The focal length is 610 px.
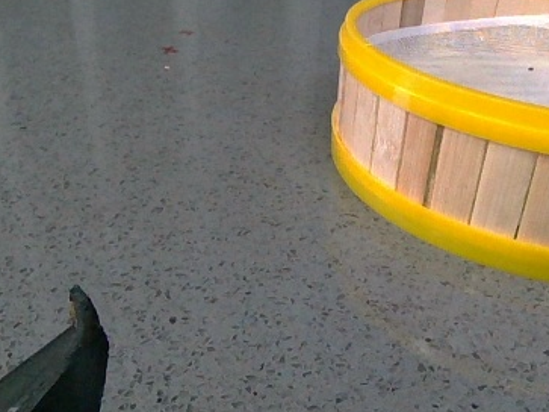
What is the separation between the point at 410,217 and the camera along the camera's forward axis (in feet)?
0.82

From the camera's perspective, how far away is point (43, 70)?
1.362 feet

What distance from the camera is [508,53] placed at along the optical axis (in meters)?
0.37

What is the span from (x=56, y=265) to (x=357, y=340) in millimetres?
117

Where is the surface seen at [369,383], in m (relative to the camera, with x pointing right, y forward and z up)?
(0.029, 0.184, -0.055)

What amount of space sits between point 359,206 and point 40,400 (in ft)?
0.69

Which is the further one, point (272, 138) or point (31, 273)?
point (272, 138)

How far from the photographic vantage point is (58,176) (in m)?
0.29

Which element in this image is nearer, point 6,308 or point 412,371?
point 412,371

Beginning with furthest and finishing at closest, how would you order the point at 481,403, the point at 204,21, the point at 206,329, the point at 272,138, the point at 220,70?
the point at 204,21 > the point at 220,70 > the point at 272,138 > the point at 206,329 > the point at 481,403

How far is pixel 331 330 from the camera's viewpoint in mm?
204

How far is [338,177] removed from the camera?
0.970 ft

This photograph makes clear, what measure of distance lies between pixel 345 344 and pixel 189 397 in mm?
53

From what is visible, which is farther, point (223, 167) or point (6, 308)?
point (223, 167)

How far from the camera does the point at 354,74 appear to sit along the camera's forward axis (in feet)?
0.85

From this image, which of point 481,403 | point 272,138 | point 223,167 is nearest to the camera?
point 481,403

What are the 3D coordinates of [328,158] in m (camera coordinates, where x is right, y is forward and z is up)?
(0.028, 0.314, 0.025)

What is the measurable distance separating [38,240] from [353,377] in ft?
0.45

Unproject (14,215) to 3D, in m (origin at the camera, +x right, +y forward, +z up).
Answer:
(-0.110, 0.260, -0.004)

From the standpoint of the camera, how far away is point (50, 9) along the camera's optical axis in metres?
0.55

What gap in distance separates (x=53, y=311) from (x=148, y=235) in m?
0.05

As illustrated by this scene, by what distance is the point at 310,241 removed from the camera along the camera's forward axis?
9.80 inches

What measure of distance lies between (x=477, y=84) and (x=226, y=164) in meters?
0.15
